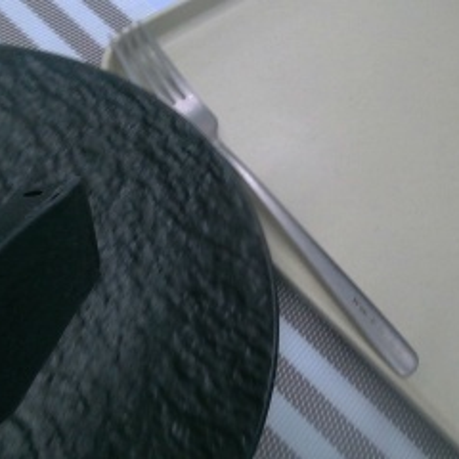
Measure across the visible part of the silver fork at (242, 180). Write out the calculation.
Real size ≈ 19.5 cm
Opposite edges: (121, 35), (405, 376)
Size in pixels = √((405 − 121)² + (376 − 35)²) = 444 px
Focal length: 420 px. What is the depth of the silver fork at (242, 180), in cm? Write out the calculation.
Distance = focal length × real size / size in pixels = 420 × 19.5 / 444 = 18.4 cm
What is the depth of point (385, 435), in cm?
16.2
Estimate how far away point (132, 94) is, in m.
0.169
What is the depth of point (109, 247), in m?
0.154
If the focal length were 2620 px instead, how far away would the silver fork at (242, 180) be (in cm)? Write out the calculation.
Distance = focal length × real size / size in pixels = 2620 × 19.5 / 444 = 115.1 cm
